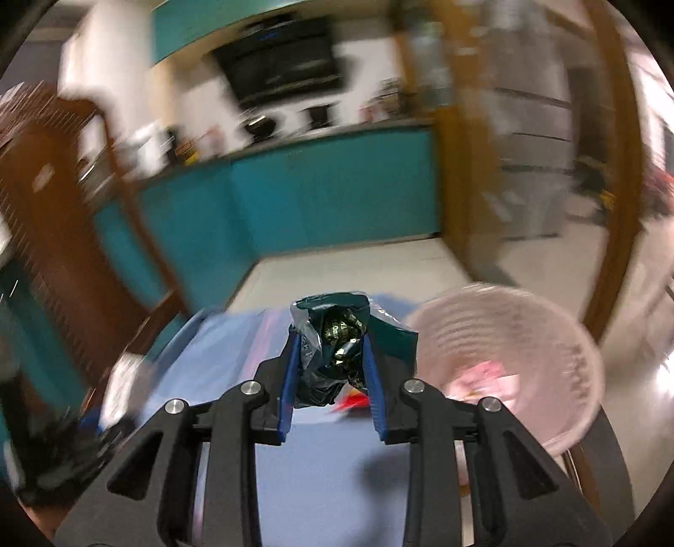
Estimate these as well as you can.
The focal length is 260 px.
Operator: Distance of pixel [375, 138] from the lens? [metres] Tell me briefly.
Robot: I'd say 1.371 m.
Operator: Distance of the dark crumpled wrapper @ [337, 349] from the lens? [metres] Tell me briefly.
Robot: I'd say 0.113 m.
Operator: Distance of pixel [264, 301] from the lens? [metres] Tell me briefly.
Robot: I'd say 1.371 m.
